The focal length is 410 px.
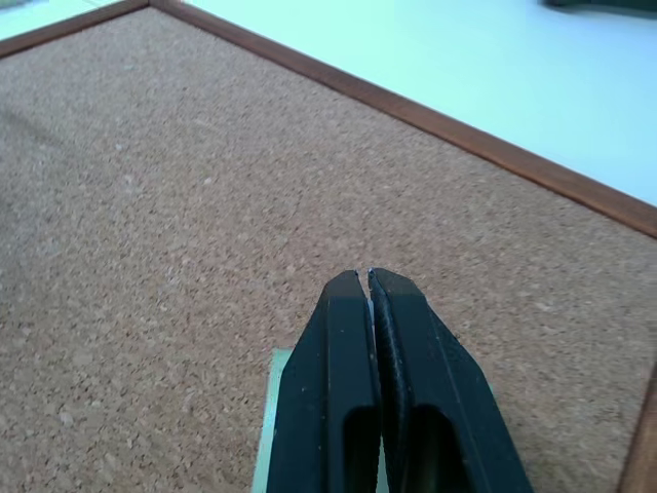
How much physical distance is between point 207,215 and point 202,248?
0.017 m

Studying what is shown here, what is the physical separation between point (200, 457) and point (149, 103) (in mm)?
183

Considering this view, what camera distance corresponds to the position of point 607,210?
0.569 ft

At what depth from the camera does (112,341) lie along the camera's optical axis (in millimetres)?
132

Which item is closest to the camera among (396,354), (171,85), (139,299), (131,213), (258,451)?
(396,354)

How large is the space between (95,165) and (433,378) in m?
0.182

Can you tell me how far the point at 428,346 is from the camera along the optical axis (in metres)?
0.069

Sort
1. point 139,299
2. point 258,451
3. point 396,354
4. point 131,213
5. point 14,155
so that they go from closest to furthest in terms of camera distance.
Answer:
point 396,354 < point 258,451 < point 139,299 < point 131,213 < point 14,155

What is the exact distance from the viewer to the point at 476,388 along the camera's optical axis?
0.063 m

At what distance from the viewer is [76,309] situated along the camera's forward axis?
0.455 ft

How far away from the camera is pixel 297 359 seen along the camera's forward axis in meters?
0.070

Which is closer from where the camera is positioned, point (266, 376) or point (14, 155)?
point (266, 376)

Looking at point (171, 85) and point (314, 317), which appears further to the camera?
point (171, 85)

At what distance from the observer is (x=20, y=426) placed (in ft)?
0.377

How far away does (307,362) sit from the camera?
0.069 m

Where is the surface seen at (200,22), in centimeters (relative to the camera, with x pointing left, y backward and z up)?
(8.6, -27.9, 15.7)

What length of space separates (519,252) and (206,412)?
128mm

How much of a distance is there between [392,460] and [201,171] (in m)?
0.153

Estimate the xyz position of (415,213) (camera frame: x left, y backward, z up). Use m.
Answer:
(-0.039, -0.171, 0.014)

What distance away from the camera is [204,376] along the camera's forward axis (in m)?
0.125

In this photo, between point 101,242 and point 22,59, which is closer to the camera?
point 101,242

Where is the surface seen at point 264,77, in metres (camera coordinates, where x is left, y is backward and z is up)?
(0.035, -0.236, 0.100)
